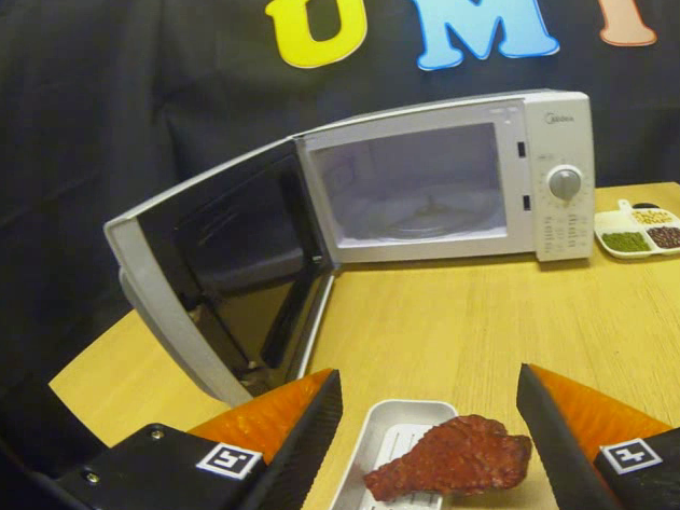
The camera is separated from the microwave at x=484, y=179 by 15.4 in.
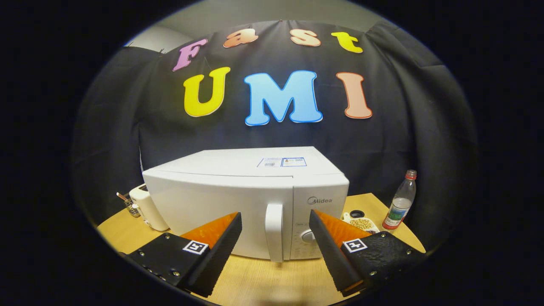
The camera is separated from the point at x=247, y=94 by 22.9 in.
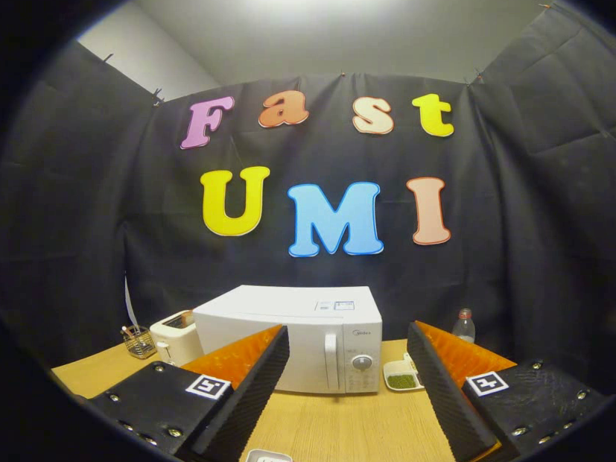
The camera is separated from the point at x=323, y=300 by 20.6 in.
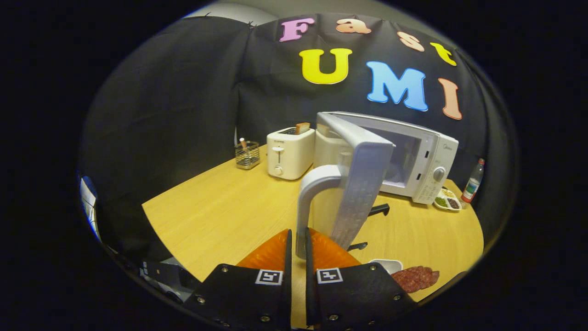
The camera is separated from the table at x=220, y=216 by 12.6 in.
